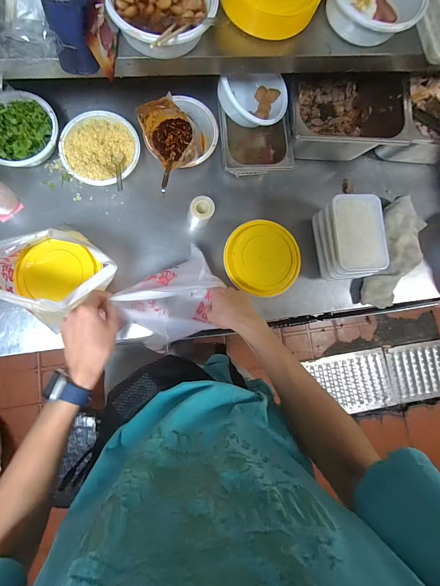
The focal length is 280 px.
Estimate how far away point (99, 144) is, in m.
0.607
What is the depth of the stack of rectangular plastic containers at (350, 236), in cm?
64.4
